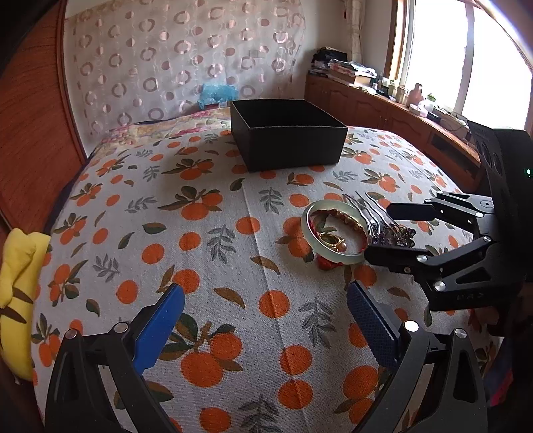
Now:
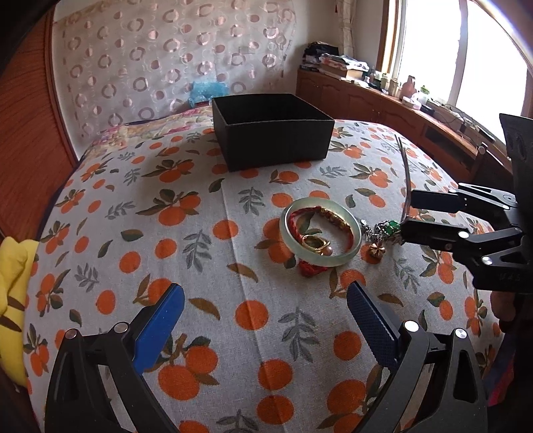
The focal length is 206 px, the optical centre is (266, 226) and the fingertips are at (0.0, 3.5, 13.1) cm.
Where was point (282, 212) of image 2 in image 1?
[302, 212]
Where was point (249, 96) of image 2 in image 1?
[266, 101]
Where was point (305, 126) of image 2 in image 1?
[321, 132]
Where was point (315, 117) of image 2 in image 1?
[330, 124]
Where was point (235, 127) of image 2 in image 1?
[257, 130]
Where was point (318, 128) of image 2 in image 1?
[333, 134]
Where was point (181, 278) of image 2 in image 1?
[206, 270]
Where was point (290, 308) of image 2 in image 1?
[310, 298]
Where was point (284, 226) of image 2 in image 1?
[304, 223]
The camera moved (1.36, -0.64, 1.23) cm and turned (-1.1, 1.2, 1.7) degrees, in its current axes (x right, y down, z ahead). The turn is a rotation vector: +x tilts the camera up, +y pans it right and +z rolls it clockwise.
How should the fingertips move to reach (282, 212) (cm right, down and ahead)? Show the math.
In image 1: (302, 212)
Lens distortion: small
With the camera's turn undone = (302, 212) rotated by (1.1, -1.2, -1.7) degrees = (297, 207)
Disparity in x = 297 - 282 = 15 px
Pixels from centre = 297 - 266 = 31 px
Depth = (focal length * move right - pixels from centre * move ahead) / disparity = (206 * 1.36 - 31 * 1.23) / 15 = (280.16 - 38.13) / 15 = 242.03 / 15 = 16.1 cm
Right of the camera = (x - centre x) * depth / focal length = (282 - 266) * 16.1 / 206 = 1.3 cm
Down from the camera = (y - centre y) * depth / focal length = (212 - 226) * 16.1 / 206 = -1.1 cm
Offset = (right, down, depth) - fingertips = (1.3, -1.1, 16.1) - (0.0, 3.5, 13.1) = (1.3, -4.6, 3.0) cm
Between the fingers? no
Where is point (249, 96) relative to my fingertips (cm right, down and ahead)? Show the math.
In image 1: (266, 101)
Lens distortion: too large to triangulate
Depth: about 26.5 cm
Right of the camera: about -2.6 cm
Down from the camera: about -19.8 cm
Offset = (right, down, depth) - fingertips = (-2.6, -19.8, 26.5) - (0.0, 3.5, 13.1) = (-2.6, -23.3, 13.4) cm
Between the fingers? no
